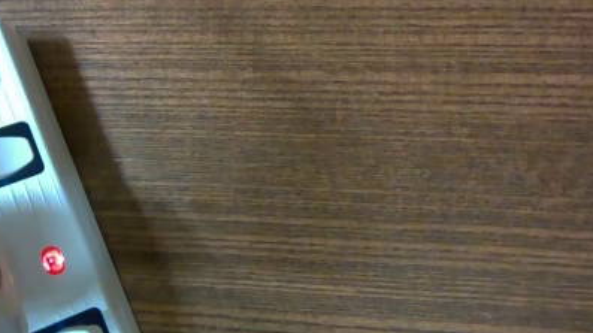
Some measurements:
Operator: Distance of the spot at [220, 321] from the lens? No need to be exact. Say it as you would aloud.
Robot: five inches
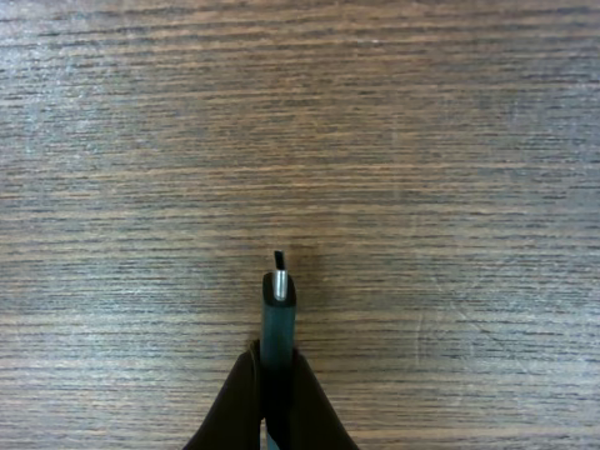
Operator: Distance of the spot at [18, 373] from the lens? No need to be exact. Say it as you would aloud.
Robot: four inches
